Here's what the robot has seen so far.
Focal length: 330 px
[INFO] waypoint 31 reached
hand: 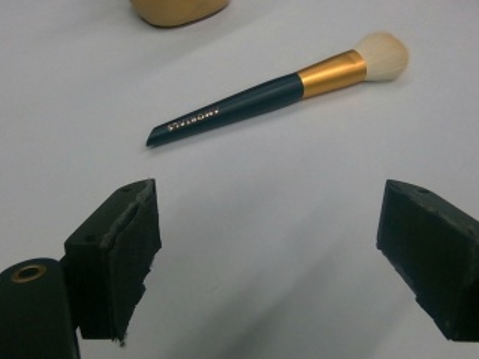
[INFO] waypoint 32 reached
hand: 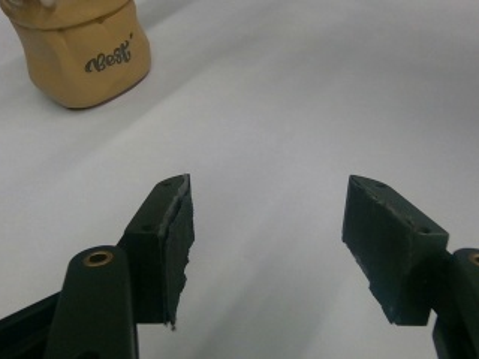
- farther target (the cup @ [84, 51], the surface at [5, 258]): the cup @ [84, 51]
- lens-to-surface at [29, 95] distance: 24 cm
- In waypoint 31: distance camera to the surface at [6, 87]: 23 cm
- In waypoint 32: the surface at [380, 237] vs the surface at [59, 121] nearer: the surface at [380, 237]
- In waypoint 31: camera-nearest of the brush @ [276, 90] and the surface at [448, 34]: the brush @ [276, 90]
